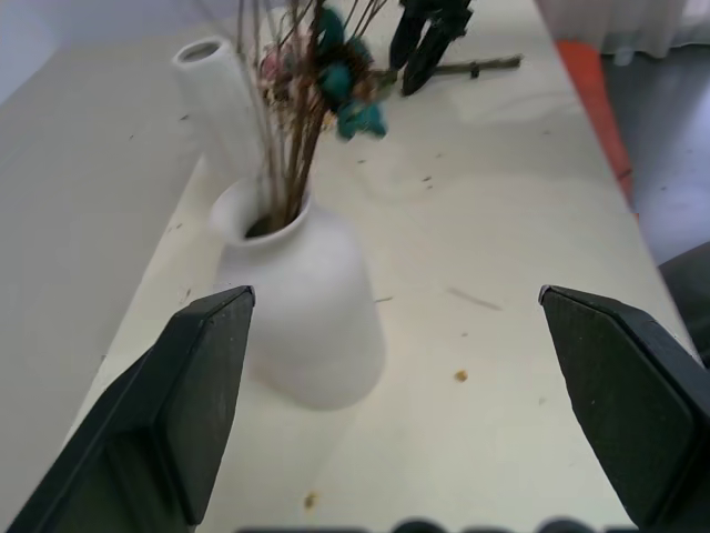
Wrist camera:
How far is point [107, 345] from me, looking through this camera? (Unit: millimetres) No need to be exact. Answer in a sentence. The scene depth at point [107, 345] is 331 mm.
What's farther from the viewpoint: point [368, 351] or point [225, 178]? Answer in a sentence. Comparing how far point [368, 351] and point [225, 178] are from the camera, the farther is point [225, 178].
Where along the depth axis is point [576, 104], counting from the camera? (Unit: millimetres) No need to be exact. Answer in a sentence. The range from the camera to point [576, 104] is 412 mm.
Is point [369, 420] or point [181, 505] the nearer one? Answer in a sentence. For point [369, 420] versus point [181, 505], closer to the camera is point [181, 505].
